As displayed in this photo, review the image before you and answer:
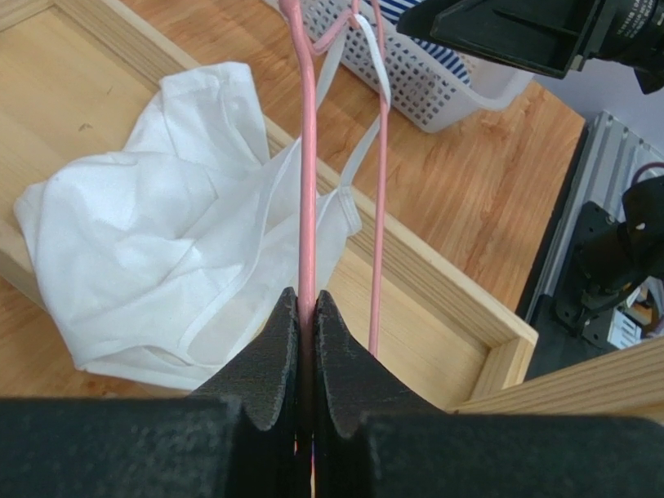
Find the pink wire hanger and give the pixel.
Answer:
[309,209]

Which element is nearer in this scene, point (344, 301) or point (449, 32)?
point (449, 32)

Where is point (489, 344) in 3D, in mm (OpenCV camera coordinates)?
(150, 91, 514)

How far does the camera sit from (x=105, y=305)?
343 millimetres

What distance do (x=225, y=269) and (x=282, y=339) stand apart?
0.923 feet

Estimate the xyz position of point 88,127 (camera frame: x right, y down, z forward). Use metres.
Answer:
(-0.213, -0.106, 0.451)

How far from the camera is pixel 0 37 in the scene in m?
0.45

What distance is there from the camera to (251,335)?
391 millimetres

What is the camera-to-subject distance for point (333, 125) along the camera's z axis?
0.58 metres

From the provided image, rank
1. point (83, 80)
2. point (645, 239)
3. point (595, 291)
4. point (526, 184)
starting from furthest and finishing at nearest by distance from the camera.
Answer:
1. point (526, 184)
2. point (595, 291)
3. point (645, 239)
4. point (83, 80)

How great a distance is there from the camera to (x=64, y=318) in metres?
0.32

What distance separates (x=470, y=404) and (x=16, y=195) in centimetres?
39.8

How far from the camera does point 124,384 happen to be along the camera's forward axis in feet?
1.25

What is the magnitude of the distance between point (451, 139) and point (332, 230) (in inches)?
11.30

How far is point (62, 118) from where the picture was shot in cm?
44.5

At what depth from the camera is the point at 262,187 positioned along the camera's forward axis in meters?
0.42

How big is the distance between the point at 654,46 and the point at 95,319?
0.39m
